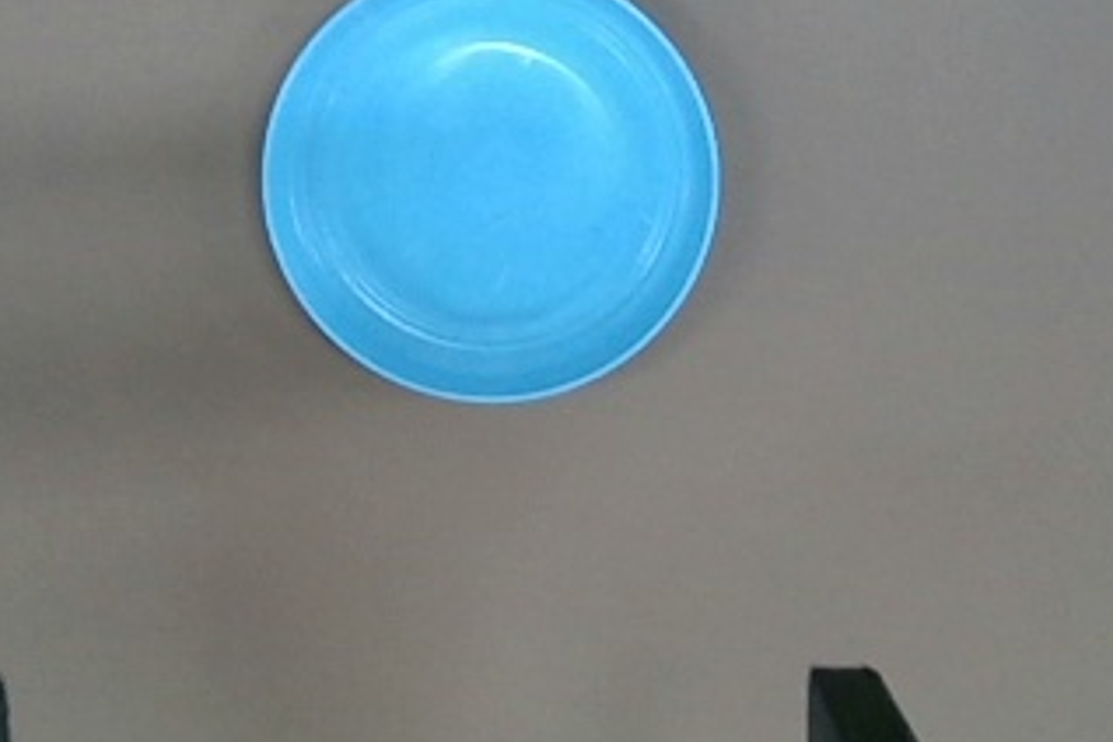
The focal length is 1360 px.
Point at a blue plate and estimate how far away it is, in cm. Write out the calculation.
Position in the image: (495, 176)
Edges: (264, 180), (719, 180)
Span in pixels = 719 − 264 = 455 px
Actual span ≈ 19.7 cm
Distance = focal length × actual span ÷ span in pixels = 1360 × 19.7 ÷ 455 = 58.9 cm
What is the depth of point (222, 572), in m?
0.653
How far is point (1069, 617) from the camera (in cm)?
65.3
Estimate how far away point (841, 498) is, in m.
0.641
